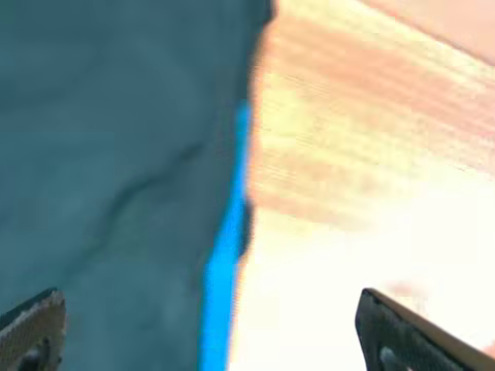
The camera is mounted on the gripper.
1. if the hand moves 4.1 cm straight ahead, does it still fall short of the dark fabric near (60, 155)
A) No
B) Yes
B
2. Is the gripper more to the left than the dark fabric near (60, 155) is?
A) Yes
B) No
B
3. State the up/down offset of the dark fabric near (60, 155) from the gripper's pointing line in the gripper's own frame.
0.6 cm up.
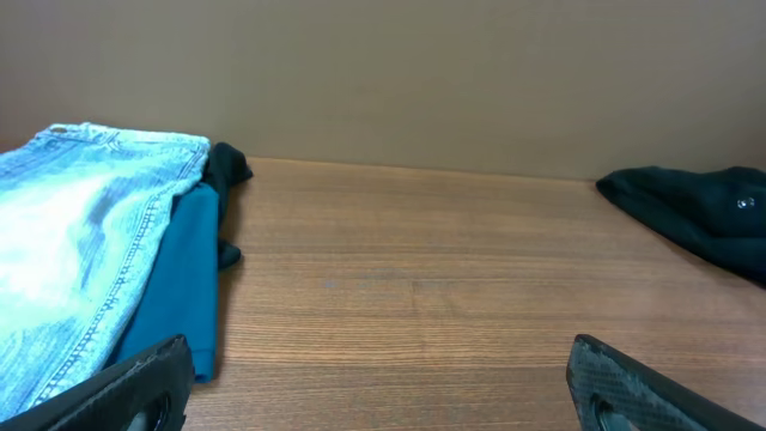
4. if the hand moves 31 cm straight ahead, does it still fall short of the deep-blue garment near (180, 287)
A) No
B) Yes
A
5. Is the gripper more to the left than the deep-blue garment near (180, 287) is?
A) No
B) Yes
A
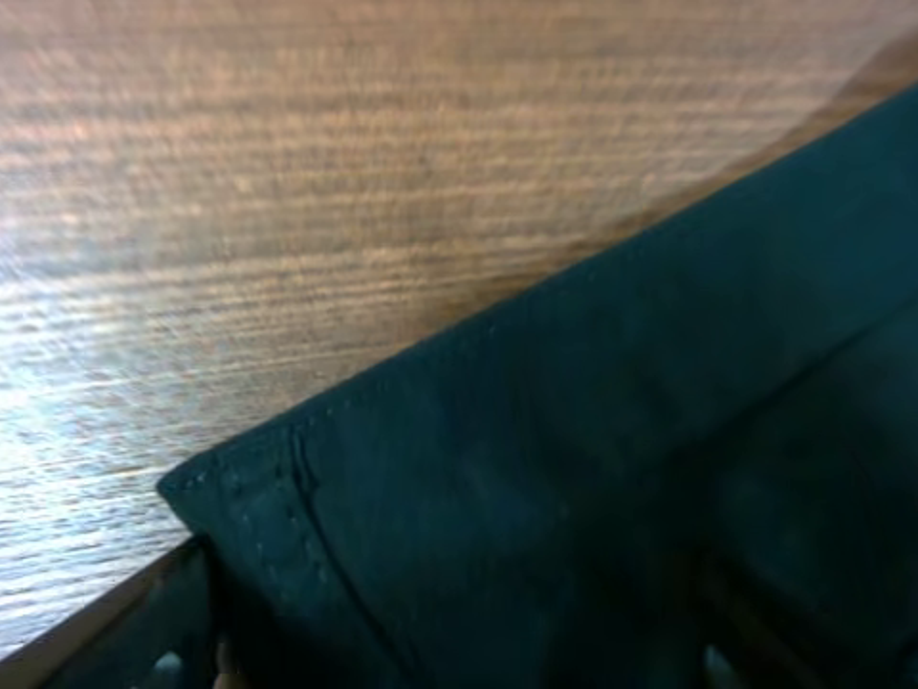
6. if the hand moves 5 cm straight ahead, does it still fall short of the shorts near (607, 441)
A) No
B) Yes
A
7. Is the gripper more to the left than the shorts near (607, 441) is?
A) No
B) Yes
B
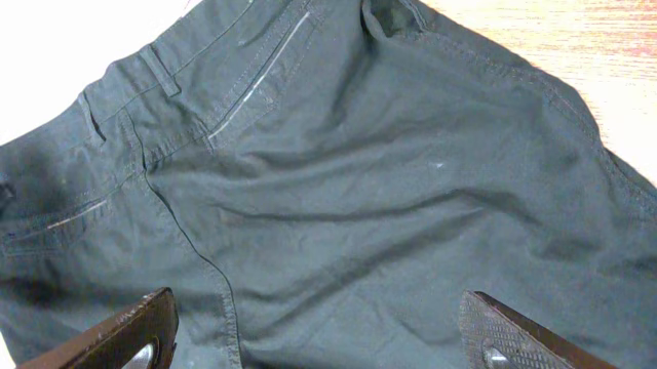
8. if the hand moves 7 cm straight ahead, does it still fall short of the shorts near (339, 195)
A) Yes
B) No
A
